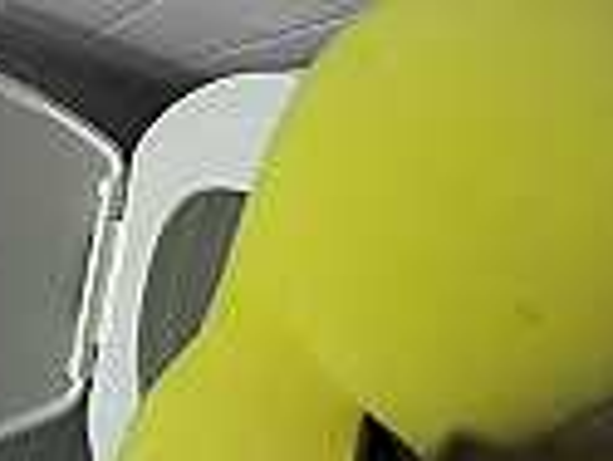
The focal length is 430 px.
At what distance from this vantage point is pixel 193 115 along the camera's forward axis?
0.367 m

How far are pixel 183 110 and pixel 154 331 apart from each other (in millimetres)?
217

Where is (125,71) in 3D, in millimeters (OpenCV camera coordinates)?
(-256, -226, 619)

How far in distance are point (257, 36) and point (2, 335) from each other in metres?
0.380

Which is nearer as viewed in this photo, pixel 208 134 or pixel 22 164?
pixel 208 134

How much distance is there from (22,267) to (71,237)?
0.052 metres

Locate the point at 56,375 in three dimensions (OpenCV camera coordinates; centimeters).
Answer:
(-26.1, 15.2, 45.7)

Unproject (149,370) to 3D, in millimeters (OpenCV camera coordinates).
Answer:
(-152, 136, 423)

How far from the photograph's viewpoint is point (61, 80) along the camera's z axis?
681 mm

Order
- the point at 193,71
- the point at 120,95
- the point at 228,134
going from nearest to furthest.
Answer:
the point at 228,134, the point at 193,71, the point at 120,95

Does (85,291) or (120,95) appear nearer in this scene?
(85,291)

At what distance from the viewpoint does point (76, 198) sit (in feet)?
1.514

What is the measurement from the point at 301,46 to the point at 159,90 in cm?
38.0

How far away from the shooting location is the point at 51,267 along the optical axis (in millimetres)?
452

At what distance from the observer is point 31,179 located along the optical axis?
440 millimetres

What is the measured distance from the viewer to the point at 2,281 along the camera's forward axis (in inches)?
17.05

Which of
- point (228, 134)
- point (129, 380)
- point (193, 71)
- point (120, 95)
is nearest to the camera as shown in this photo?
point (228, 134)

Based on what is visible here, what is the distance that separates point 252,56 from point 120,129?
1.356 ft

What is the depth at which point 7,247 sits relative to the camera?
434 mm

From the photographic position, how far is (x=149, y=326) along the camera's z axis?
16.96 inches

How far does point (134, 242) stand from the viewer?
43.9cm

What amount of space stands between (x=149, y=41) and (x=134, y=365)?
34.3cm

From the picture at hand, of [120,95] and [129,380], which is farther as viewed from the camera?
[120,95]
